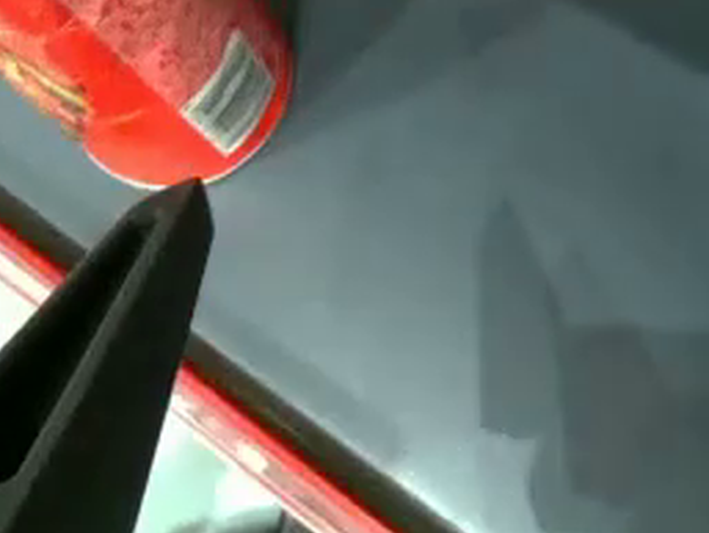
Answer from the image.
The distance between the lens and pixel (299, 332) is 26 cm.
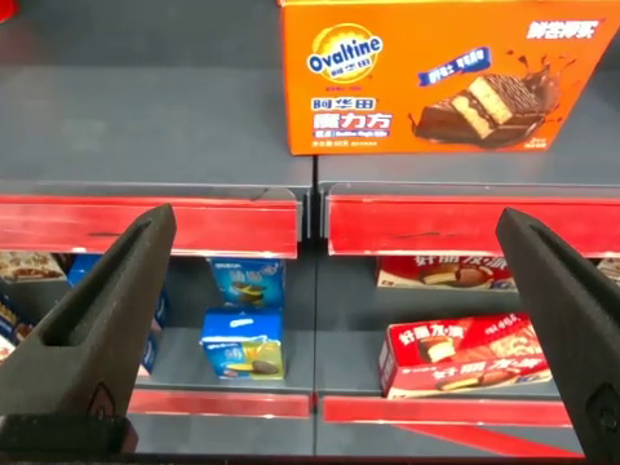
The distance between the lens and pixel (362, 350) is 60 cm.
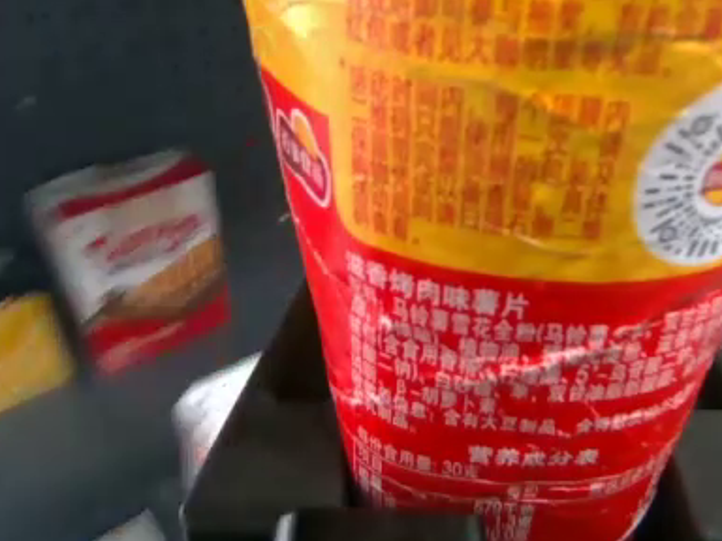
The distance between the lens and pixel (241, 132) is 50 cm.
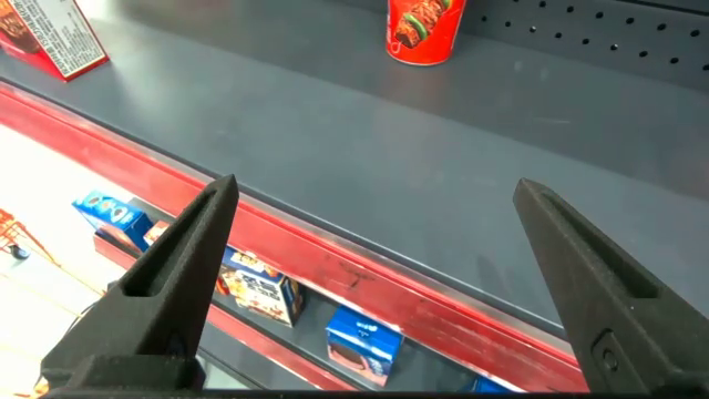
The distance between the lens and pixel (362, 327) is 44 cm.
